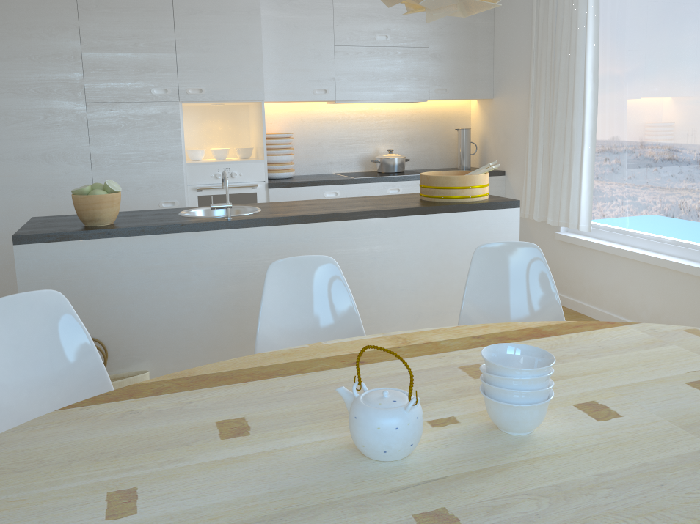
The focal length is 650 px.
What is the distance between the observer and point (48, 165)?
428cm

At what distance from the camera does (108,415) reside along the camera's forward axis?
59.0 inches

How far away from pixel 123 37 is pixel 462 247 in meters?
2.69

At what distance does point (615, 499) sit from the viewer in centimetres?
112

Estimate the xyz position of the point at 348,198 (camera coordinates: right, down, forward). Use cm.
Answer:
(-1, -36, 365)

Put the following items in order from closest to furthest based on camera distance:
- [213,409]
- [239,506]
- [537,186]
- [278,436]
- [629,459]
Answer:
[239,506]
[629,459]
[278,436]
[213,409]
[537,186]

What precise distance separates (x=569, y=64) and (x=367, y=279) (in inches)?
89.8

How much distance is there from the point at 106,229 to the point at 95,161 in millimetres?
1814

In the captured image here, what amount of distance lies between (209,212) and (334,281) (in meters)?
1.27

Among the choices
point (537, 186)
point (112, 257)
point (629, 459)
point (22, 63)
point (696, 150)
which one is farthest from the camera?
point (537, 186)

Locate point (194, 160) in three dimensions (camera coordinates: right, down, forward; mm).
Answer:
(-1170, -766, 4849)

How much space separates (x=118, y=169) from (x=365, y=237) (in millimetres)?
2147

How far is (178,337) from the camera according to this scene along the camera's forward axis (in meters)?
2.96

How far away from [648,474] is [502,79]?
15.0ft

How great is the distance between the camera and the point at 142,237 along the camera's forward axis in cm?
283

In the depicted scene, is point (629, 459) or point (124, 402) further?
point (124, 402)

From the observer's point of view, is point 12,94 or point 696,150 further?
point 12,94

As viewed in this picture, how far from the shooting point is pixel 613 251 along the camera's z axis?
4.17 meters

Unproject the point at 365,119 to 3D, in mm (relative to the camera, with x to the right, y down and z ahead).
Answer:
(136, -1230, 5523)

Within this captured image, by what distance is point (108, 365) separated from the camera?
289cm

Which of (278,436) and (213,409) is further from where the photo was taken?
(213,409)

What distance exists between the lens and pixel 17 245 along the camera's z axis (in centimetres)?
268

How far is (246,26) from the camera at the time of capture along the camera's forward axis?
177 inches
